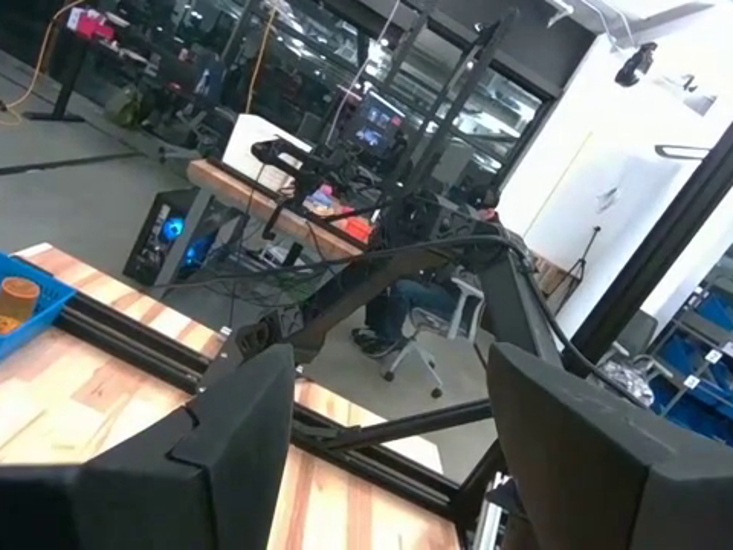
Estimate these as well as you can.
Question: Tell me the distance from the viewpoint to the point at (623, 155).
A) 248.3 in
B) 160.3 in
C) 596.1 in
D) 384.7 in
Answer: B)

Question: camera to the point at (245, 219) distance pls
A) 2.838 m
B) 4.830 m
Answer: A)

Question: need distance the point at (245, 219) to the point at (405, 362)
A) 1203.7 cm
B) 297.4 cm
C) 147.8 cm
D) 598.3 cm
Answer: C)

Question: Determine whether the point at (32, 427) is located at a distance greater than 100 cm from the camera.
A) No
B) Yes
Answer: A)

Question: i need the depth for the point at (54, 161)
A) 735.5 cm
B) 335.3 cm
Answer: B)

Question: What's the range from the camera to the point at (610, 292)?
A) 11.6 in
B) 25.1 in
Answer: B)

